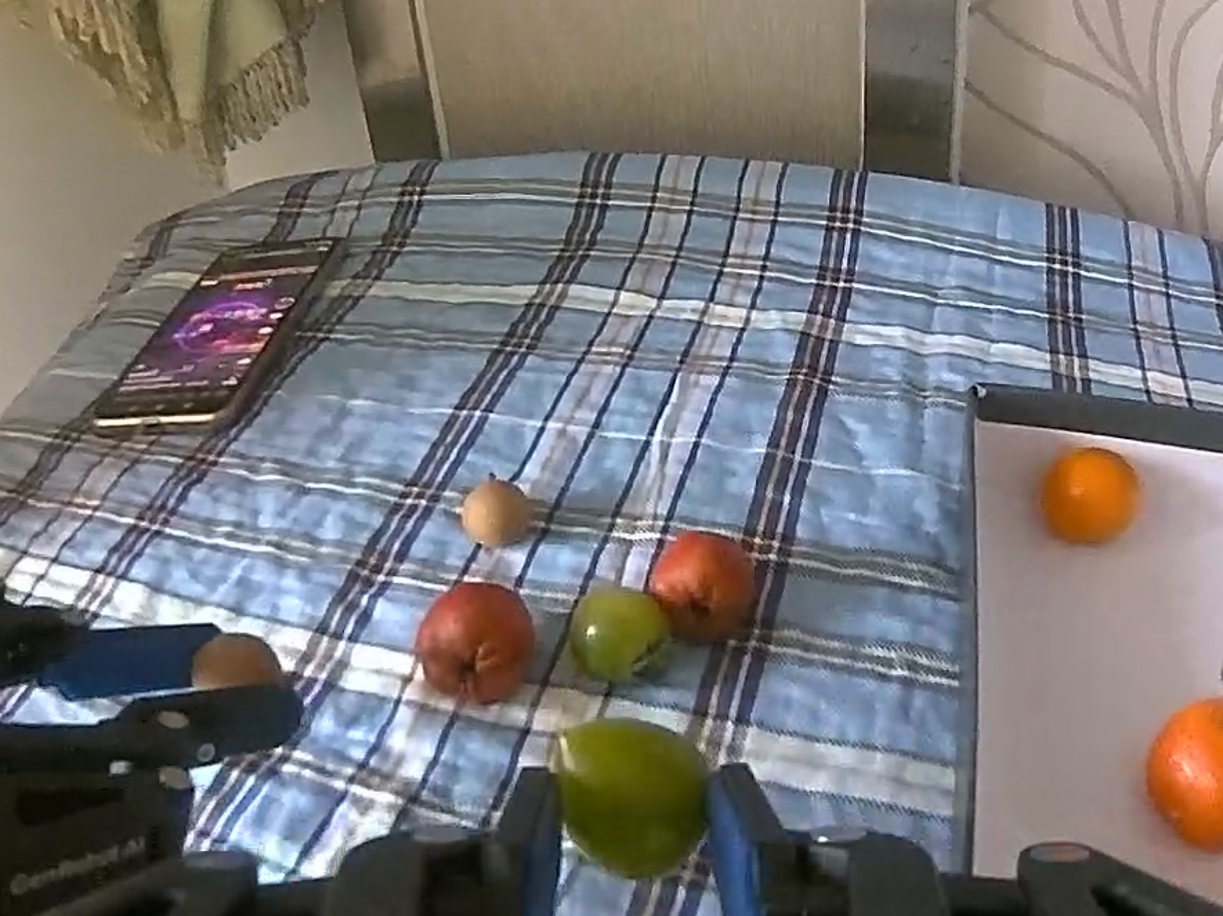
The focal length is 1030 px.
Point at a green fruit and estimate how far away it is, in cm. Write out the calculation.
Position in the image: (629, 778)
Endpoints: (618, 718), (653, 875)
Size in pixels = √((653 − 618)² + (875 − 718)²) = 161 px
Real size ≈ 2.4 cm
Distance from the camera = focal length × real size / size in pixels = 1030 × 2.4 / 161 = 15.4 cm
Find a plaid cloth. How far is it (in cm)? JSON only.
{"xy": [652, 341], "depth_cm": 43.9}
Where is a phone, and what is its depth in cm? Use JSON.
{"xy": [214, 348], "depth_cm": 46.1}
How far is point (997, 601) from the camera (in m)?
0.30
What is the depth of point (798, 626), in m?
0.31
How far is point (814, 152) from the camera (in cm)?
59.6
